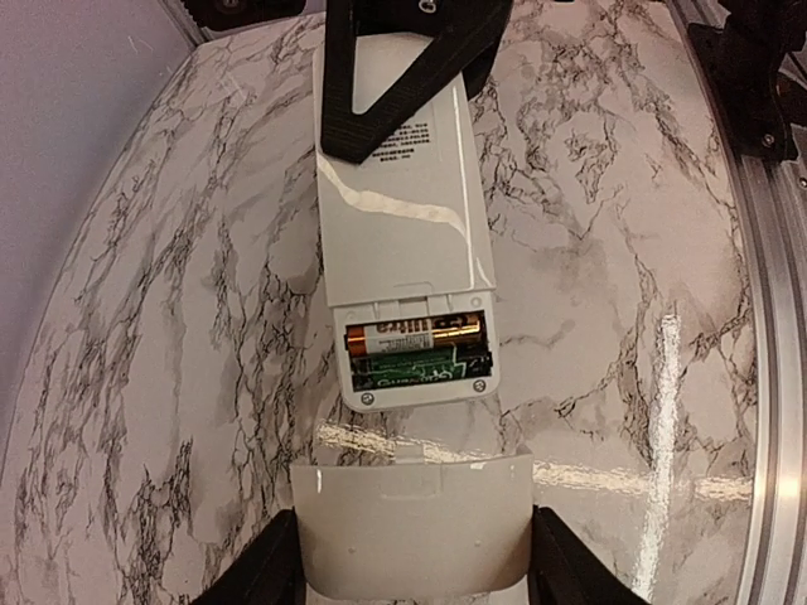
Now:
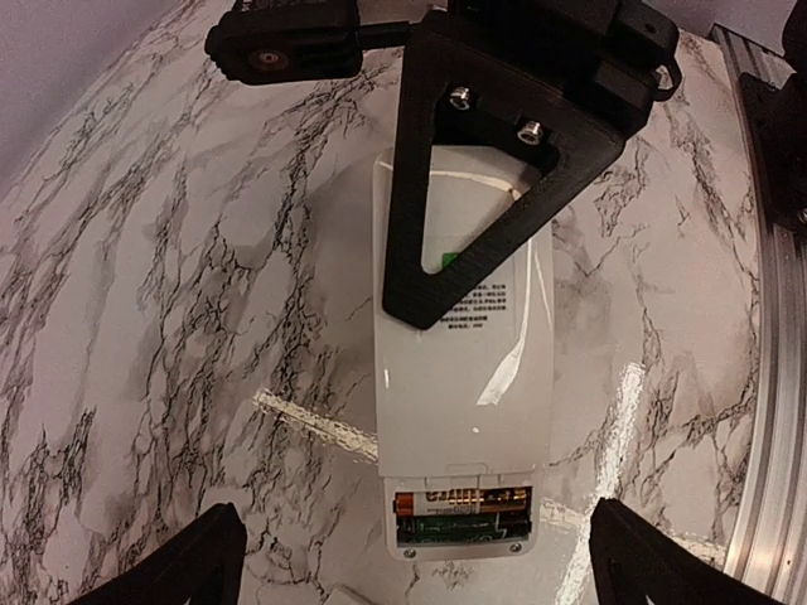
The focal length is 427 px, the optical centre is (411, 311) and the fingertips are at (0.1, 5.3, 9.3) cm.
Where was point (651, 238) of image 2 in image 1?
[630, 195]
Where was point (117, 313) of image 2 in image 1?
[195, 356]
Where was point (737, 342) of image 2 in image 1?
[724, 265]
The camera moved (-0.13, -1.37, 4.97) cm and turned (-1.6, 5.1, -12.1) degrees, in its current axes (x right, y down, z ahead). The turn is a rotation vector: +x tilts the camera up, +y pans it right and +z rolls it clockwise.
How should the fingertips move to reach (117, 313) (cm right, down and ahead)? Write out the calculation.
Match in image 1: (195, 356)
Lens distortion: too large to triangulate
Depth: about 24.3 cm
Right of the camera: about -20.0 cm
Down from the camera: about 0.1 cm
From the fingertips = (right, down, depth) - fingertips = (-20.0, 0.1, 24.3) - (0.1, 5.3, 9.3) = (-20.1, -5.2, 15.0) cm
Between the fingers? no
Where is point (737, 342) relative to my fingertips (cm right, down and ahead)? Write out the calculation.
Match in image 1: (724, 265)
Lens distortion: noticeable, but triangulation still works here
Without the rotation = (724, 265) rotated by (1.6, -5.1, 12.1) degrees = (673, 315)
Disparity in x = 673 - 737 = -64 px
Pixels from centre = 673 - 411 = 262 px
Depth = (focal length * move right - pixels from centre * move ahead) / disparity = (427 * (-0.13) - 262 * 4.97) / (-64) = (-55.51 - 1302.14) / (-64) = -1357.65 / (-64) = 21.2 cm
Right of the camera: about 20.3 cm
Down from the camera: about 1.9 cm
From the fingertips = (right, down, depth) - fingertips = (20.3, 1.9, 21.2) - (0.1, 5.3, 9.3) = (20.2, -3.4, 11.9) cm
Between the fingers? no
